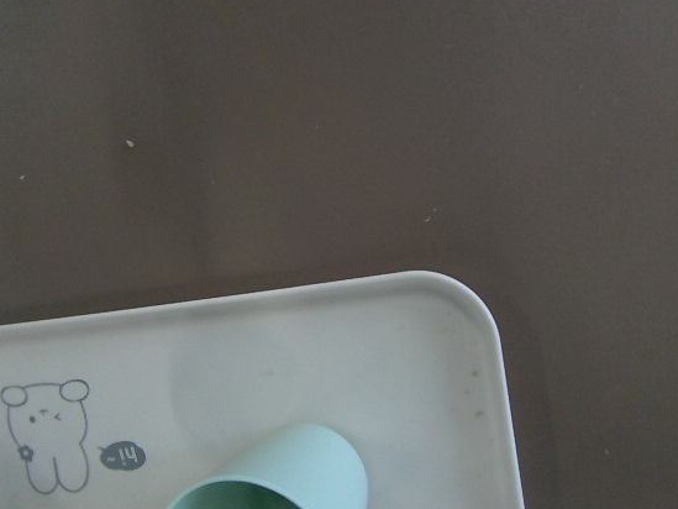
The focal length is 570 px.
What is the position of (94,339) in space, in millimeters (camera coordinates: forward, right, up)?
(307, -132, -46)

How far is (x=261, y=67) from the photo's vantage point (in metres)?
0.27

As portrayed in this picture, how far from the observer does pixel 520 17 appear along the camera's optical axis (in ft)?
0.80

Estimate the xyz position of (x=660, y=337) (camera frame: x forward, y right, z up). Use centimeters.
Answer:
(24.2, 13.4, -3.5)

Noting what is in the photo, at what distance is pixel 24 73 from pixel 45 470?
22.1 centimetres

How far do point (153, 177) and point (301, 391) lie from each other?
13.2 cm

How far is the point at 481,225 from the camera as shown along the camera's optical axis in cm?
25.6

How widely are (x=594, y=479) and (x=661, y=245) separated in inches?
4.15

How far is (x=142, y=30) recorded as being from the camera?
288 millimetres

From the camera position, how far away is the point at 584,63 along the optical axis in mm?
240

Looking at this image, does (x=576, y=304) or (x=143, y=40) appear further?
(x=143, y=40)

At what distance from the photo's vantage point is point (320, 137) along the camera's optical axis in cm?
27.0

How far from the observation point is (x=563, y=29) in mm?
241

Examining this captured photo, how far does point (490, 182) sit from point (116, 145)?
7.50 inches

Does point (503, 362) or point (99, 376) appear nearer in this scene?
point (503, 362)

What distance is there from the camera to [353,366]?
0.27 m

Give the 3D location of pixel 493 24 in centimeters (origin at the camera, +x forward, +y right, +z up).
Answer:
(24.8, 6.7, 10.0)

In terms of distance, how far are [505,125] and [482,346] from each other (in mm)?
98

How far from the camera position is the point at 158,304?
0.976 ft

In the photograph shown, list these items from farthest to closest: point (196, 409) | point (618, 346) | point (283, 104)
point (196, 409) > point (283, 104) > point (618, 346)

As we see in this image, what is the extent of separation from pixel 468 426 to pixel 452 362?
0.03 m

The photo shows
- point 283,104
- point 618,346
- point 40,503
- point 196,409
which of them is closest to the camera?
point 618,346

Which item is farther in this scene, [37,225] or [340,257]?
[37,225]
